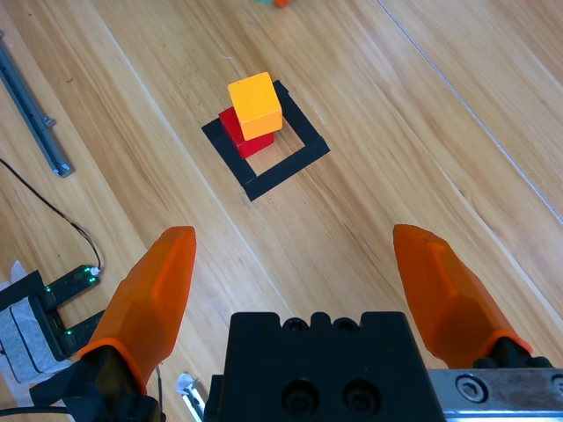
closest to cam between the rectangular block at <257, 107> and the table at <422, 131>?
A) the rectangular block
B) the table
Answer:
A
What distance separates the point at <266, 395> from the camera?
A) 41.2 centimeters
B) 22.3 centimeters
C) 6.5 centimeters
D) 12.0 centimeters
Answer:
C
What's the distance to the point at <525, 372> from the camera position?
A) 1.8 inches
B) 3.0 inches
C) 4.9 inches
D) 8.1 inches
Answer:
B
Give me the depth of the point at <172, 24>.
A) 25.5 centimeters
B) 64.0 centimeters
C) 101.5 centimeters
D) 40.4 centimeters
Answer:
D
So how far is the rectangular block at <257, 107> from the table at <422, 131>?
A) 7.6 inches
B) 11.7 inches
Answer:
A
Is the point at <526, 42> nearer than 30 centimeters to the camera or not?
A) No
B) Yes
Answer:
A
